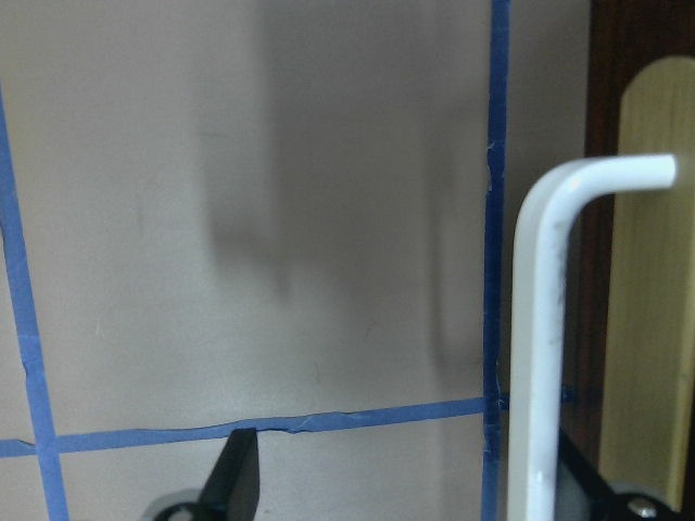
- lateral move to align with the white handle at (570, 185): Right by 5 centimetres
